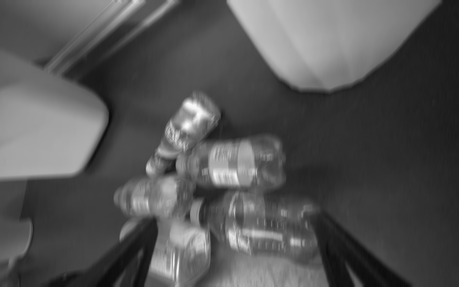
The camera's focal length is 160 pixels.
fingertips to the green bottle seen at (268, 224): 84 millimeters
